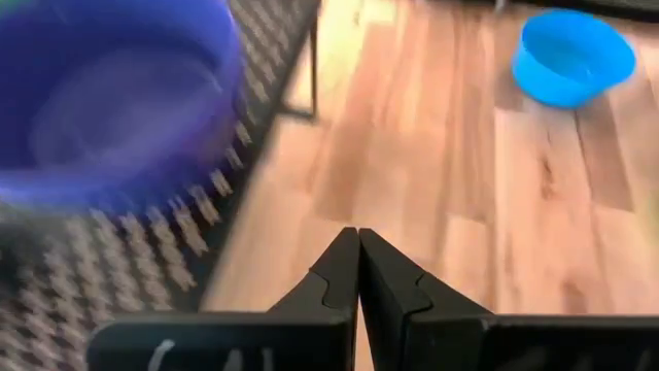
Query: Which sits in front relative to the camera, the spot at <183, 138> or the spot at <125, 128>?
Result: It looks like the spot at <183, 138> is nearer.
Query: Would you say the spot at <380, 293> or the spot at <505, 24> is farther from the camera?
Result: the spot at <505, 24>
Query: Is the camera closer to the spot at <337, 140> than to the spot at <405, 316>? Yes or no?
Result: no
